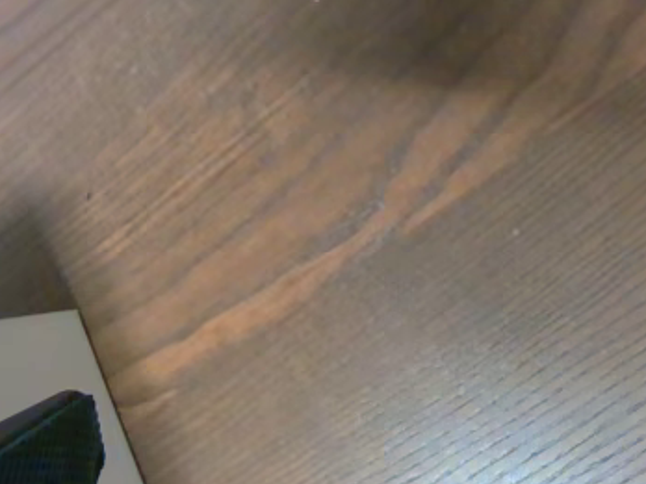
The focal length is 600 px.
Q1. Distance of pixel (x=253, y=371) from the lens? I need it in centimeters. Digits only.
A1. 29.4

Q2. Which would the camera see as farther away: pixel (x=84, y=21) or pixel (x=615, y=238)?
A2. pixel (x=84, y=21)

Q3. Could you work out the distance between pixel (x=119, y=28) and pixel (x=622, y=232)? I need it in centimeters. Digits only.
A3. 26.8

